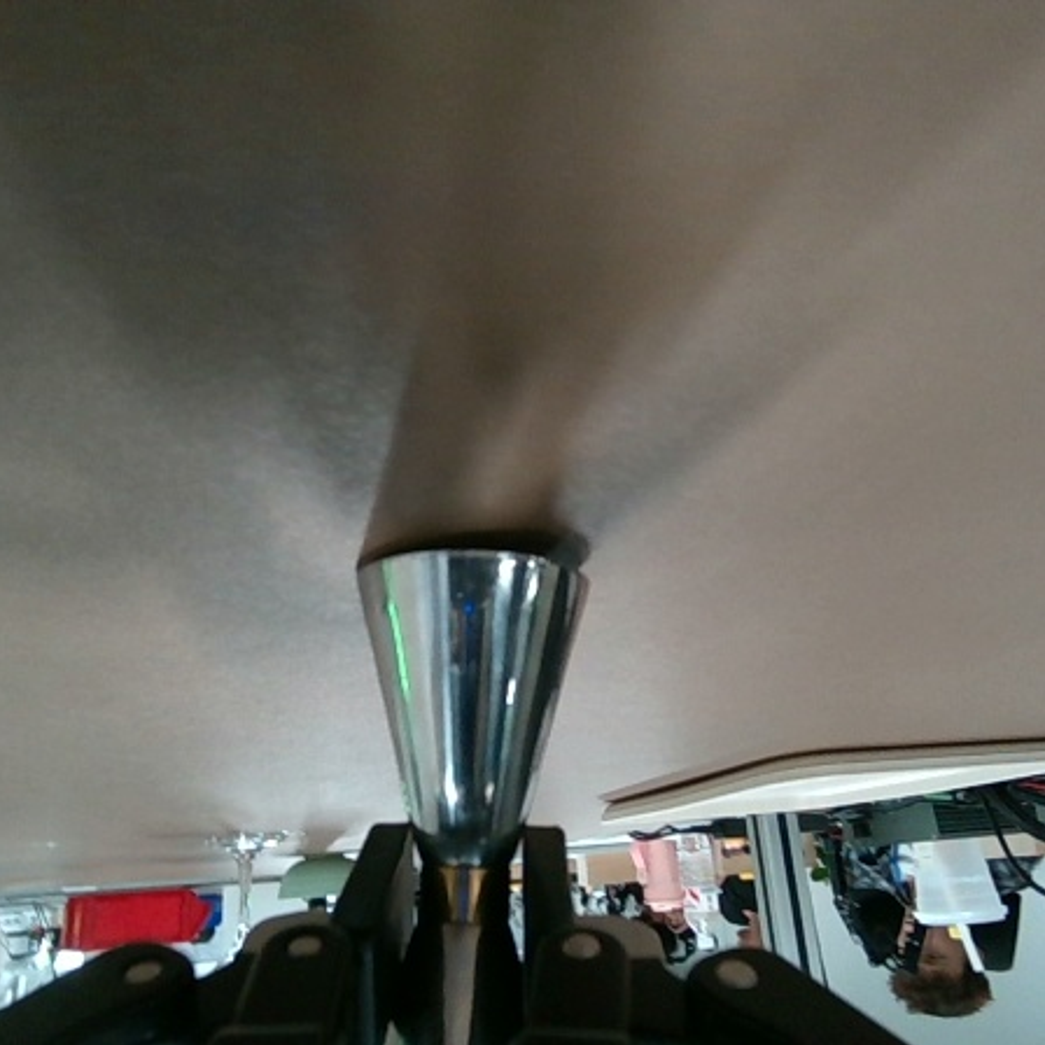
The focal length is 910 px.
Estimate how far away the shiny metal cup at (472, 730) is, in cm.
13.9
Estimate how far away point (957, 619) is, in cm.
23.0
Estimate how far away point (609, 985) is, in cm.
11.0
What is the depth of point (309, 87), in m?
0.065
